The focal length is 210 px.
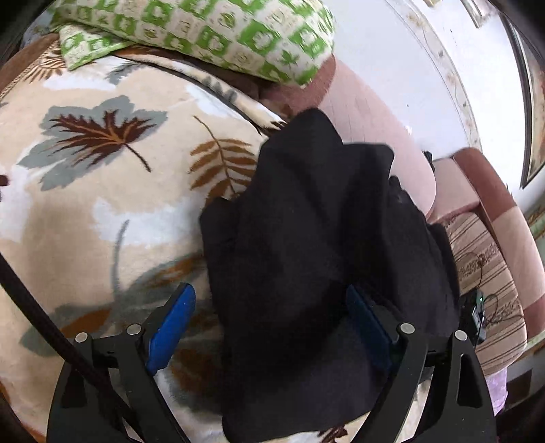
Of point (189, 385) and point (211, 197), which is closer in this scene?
point (189, 385)

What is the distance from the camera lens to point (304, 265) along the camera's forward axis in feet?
0.38

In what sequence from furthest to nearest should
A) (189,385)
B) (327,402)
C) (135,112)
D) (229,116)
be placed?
(229,116)
(135,112)
(189,385)
(327,402)

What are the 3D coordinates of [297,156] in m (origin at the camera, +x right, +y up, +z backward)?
(0.018, 0.050, -0.141)

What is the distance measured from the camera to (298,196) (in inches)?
5.19

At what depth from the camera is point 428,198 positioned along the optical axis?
1.966ft

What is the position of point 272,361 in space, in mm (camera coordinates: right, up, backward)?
(1, -68, -91)

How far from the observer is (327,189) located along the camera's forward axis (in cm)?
13.4

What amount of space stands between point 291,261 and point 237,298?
0.04 meters

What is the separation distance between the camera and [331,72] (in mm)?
320

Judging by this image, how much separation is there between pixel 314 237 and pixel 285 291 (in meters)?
0.04

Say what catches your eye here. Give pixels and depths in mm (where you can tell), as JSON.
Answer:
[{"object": "green-and-white patterned pillow", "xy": [211, 34]}, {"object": "black garment", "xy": [307, 239], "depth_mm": 123}, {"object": "leaf-patterned blanket", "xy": [102, 191], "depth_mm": 123}, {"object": "striped seat cushion", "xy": [487, 273]}]

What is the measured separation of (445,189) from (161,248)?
1070 mm

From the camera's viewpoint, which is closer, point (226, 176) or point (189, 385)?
point (189, 385)

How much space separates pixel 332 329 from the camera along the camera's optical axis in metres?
0.10

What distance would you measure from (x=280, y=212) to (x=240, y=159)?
0.14m

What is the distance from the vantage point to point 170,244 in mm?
143

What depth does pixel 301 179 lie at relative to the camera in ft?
0.45
